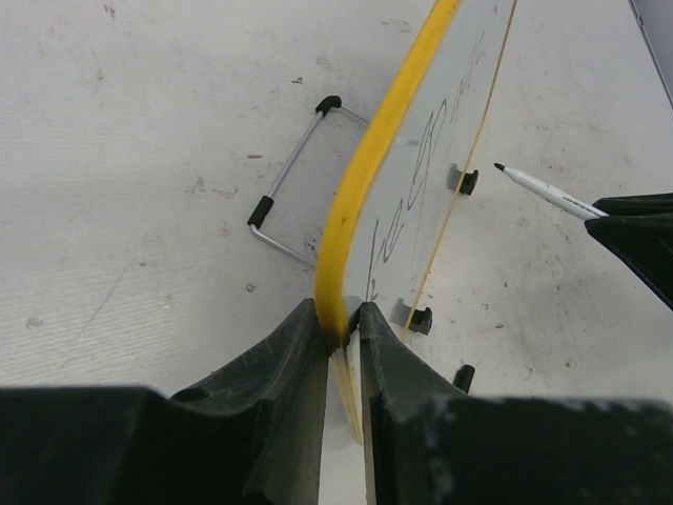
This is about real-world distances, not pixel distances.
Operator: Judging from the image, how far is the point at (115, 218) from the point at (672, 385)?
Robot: 62.1 cm.
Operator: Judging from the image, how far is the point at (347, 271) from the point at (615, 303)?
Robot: 52.9 cm.
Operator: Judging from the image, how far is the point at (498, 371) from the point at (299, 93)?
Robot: 31.7 cm.
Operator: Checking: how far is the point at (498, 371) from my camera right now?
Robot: 42.1 cm.
